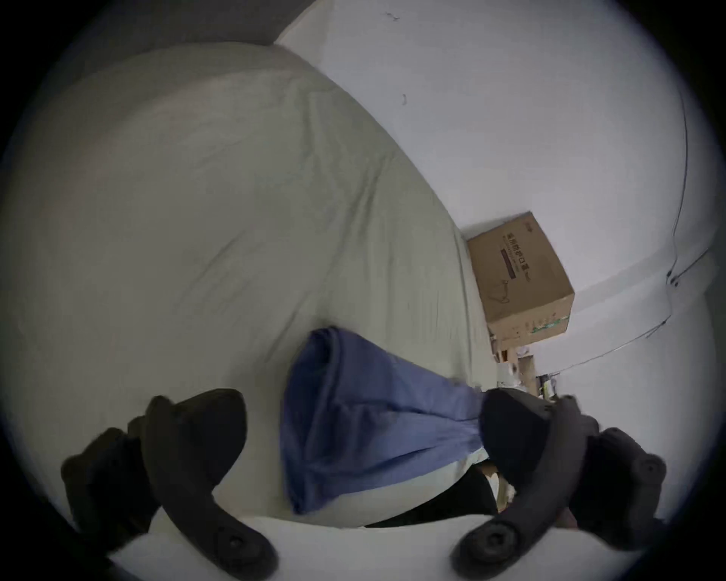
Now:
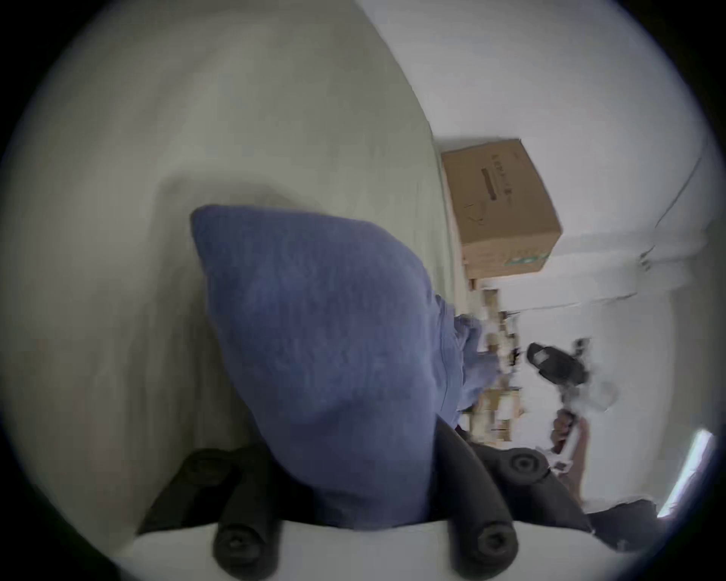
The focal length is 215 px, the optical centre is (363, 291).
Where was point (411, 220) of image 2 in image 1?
[435, 333]
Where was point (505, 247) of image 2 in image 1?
[527, 318]
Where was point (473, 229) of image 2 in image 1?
[497, 308]
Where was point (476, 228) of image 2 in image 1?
[500, 307]
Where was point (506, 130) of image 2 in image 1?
[517, 206]
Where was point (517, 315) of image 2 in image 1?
[557, 376]
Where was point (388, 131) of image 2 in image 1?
[419, 275]
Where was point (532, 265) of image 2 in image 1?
[557, 328]
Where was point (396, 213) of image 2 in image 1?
[425, 334]
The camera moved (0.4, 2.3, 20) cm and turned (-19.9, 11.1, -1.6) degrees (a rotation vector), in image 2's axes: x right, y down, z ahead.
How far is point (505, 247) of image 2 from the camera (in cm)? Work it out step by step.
In image 1: (527, 318)
Lens distortion: too large to triangulate
Depth by eye ≈ 84.3 cm
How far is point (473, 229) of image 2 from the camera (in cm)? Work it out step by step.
In image 1: (497, 308)
Lens distortion: too large to triangulate
Depth by eye ≈ 84.9 cm
